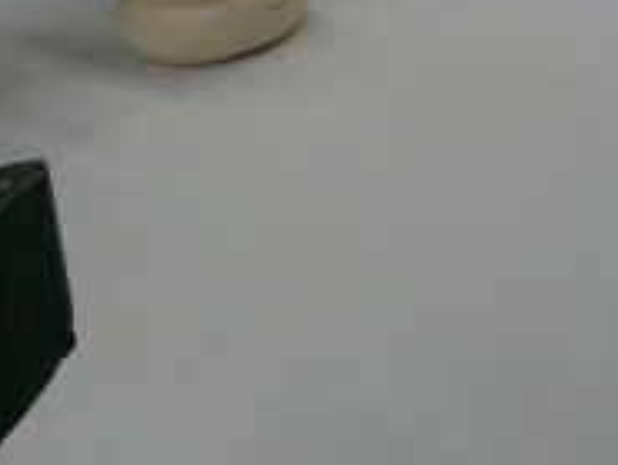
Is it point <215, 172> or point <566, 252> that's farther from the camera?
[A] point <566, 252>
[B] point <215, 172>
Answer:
[B]
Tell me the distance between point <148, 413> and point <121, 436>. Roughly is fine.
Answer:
8 millimeters
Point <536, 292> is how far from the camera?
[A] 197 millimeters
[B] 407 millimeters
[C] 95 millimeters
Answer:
[A]
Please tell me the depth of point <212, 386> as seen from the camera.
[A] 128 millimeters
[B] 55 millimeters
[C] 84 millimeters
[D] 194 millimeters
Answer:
[D]
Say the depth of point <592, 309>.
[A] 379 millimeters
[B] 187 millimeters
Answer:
[B]
